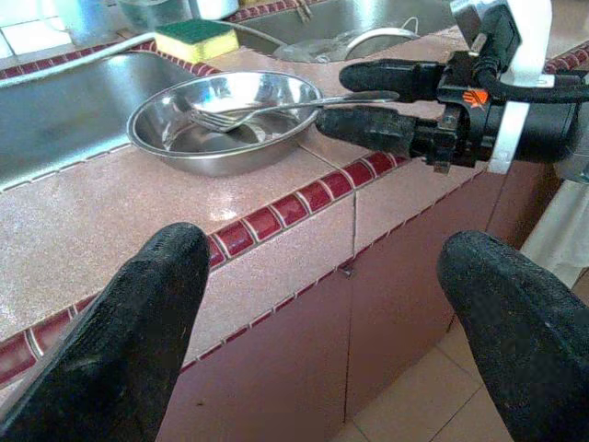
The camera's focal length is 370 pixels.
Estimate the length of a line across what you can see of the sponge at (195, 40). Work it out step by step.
True size ≈ 10.9 cm
Edge pixels: (157, 48), (236, 33)
Apparent size = sqrt((236 - 157)^2 + (48 - 33)^2) = 80 px
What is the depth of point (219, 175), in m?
0.257
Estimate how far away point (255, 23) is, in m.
0.648
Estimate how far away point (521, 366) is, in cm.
6.8
